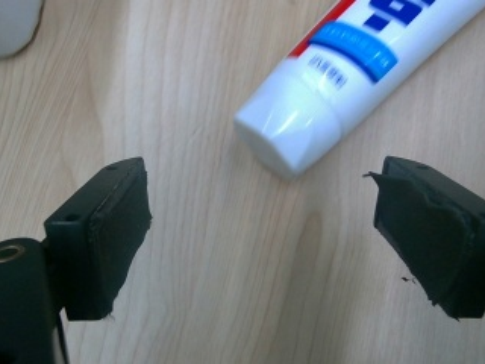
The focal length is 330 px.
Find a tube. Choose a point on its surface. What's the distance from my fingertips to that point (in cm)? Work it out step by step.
Where the fingertips would meet: pixel (269, 200), depth ≈ 11.2 cm
Tube: pixel (297, 132), depth ≈ 12.2 cm
Ahead = object depth - fingertip depth = 12.2 - 11.2 = 1.0 cm
Right of the fingertips ≈ 1.2 cm
Down from the fingertips ≈ -2.5 cm
Distance = sqrt(ahead^2 + right^2 + down^2) = sqrt(1.0^2 + 1.2^2 + (-2.5)^2) = 2.9 cm
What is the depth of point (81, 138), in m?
0.171
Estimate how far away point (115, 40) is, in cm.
17.8
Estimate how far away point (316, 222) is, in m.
0.149
